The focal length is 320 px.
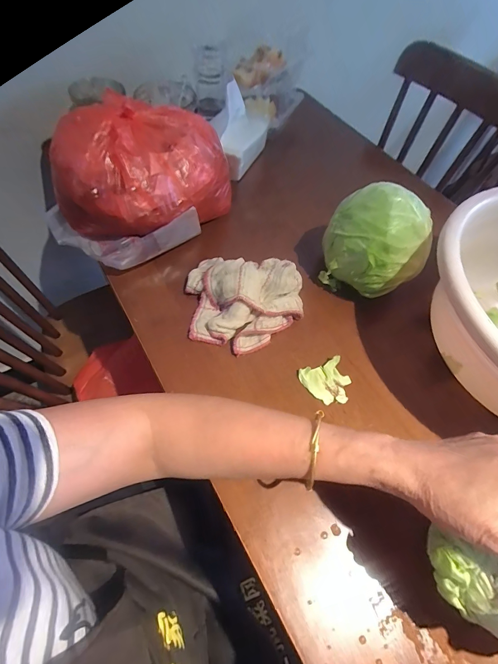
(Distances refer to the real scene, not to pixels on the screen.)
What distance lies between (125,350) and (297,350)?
14.90 inches

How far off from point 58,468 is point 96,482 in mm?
41

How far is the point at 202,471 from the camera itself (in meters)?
0.28

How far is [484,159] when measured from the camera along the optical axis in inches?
24.52

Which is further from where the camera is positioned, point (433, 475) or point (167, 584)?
point (167, 584)

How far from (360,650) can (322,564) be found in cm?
6.2

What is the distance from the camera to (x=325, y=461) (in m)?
0.25

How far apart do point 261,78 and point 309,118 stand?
15.4cm

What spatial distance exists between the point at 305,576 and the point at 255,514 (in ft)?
0.21

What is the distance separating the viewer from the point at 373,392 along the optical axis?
0.38m

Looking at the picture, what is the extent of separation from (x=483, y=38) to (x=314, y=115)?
97.1cm

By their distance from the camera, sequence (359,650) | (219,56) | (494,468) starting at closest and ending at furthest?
(494,468) < (359,650) < (219,56)

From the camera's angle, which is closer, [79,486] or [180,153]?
[79,486]

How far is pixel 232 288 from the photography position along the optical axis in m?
0.39

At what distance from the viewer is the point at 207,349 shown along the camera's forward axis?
39.6 centimetres

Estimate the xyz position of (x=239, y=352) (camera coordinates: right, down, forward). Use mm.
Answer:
(-12, 25, 393)

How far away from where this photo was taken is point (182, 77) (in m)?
0.52

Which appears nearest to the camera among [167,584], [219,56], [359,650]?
[359,650]

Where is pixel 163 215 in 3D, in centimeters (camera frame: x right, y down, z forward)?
(-11.0, -15.0, 41.4)

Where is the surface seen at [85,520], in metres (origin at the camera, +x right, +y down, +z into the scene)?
(-0.204, 0.236, 0.403)

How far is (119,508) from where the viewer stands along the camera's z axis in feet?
1.41

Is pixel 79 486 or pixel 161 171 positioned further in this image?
pixel 161 171

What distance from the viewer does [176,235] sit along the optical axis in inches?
17.38
